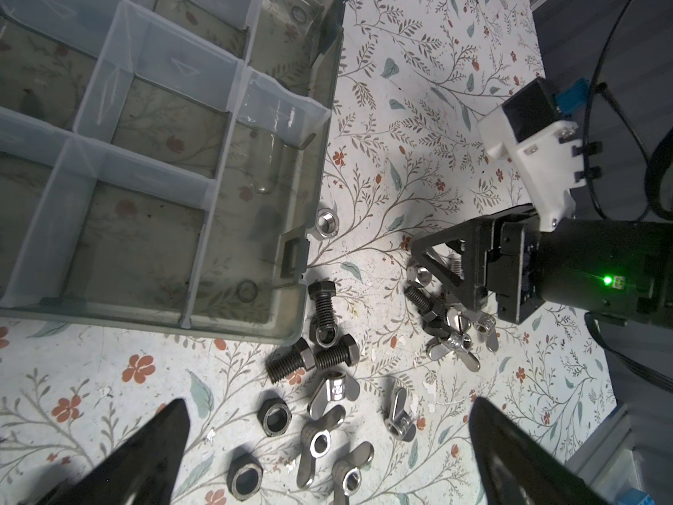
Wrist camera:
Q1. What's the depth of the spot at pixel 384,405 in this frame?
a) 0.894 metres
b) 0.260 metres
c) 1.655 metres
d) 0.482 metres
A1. b

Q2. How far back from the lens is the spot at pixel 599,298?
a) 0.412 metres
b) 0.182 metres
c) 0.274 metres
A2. b

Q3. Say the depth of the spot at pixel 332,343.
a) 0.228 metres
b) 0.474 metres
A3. a

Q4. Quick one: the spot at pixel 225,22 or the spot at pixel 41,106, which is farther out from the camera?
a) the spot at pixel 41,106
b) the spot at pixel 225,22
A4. b

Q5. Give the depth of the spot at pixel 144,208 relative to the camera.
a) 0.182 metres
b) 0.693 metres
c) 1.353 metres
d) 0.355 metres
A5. a

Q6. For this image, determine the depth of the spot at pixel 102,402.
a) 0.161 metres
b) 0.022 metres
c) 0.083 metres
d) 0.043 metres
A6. a

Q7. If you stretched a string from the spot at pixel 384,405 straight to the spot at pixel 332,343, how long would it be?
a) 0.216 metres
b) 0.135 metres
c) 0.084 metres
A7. c

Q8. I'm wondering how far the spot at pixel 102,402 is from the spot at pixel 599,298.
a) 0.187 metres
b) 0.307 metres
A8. b

